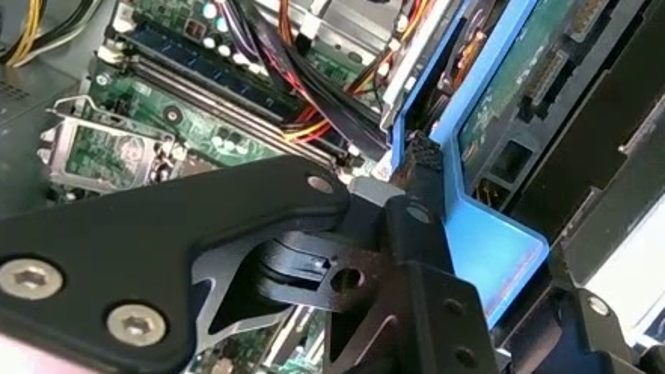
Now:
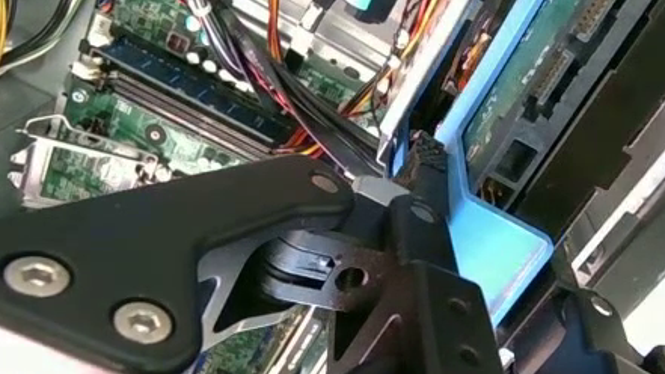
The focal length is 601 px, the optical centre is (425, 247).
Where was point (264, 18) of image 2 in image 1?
[275, 7]
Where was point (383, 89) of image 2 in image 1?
[384, 72]
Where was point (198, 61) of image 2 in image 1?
[213, 45]
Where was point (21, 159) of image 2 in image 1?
[50, 136]
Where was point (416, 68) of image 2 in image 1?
[414, 48]
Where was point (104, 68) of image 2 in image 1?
[127, 52]
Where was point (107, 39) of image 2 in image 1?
[131, 26]
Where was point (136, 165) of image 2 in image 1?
[155, 143]
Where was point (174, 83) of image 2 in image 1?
[191, 66]
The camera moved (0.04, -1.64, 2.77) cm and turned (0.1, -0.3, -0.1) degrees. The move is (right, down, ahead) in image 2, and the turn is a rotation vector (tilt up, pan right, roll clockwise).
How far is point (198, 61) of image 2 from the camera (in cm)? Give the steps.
Same point in image 1: (213, 45)
Lens distortion: small
Without the rotation = (213, 45) rotated by (-0.1, 0.3, 0.1) degrees = (217, 46)
Parallax in x = 217 - 198 = 19 px
Pixels from centre = 217 - 425 = -208 px
Depth = (focal length × move right - pixels from centre × move ahead) / parallax = (601 × 0.04 - (-208) × 2.77) / 19 = (24.04 - (-576.16)) / 19 = 600.2 / 19 = 31.6 cm
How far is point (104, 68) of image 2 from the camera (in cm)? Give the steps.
Same point in image 1: (127, 52)
Lens distortion: small
Without the rotation = (127, 52) rotated by (-0.1, 0.3, 0.1) degrees = (131, 53)
Parallax in x = 131 - 104 = 27 px
Pixels from centre = 131 - 425 = -294 px
Depth = (focal length × move right - pixels from centre × move ahead) / parallax = (601 × 0.04 - (-294) × 2.77) / 27 = (24.04 - (-814.38)) / 27 = 838.42 / 27 = 31.1 cm
